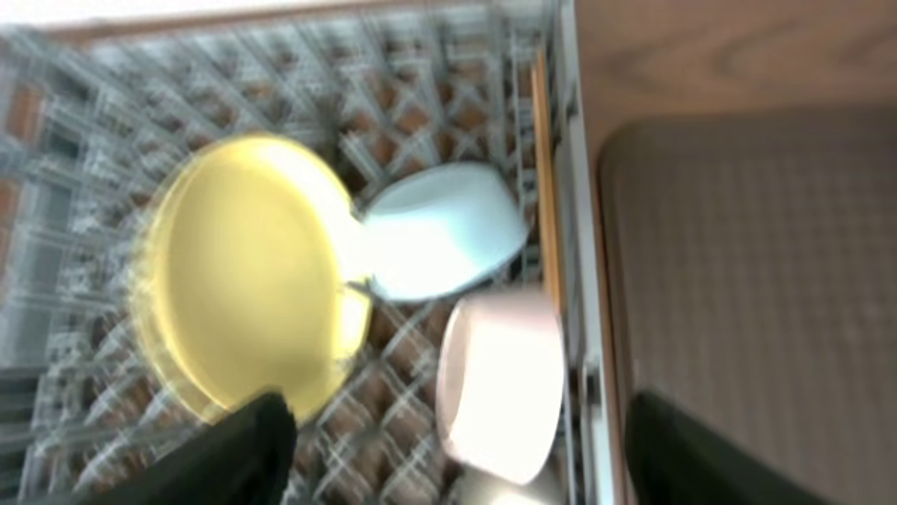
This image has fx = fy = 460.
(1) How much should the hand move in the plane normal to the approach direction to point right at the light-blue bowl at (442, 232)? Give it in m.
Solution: Left: 0.006 m / down: 0.038 m
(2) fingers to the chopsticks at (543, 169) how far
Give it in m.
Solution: About 0.268 m
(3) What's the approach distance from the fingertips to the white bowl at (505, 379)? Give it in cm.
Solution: About 11.8 cm
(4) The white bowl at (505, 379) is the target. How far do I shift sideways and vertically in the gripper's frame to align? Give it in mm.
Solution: Right: 29 mm / down: 96 mm
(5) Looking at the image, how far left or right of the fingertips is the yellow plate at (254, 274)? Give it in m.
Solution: Left: 0.131 m
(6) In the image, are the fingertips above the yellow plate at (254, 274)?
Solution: No
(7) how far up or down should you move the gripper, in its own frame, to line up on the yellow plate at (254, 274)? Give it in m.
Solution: Down: 0.073 m
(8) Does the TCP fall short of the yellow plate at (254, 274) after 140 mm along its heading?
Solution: Yes
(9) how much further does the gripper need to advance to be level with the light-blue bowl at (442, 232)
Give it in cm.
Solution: About 18.2 cm
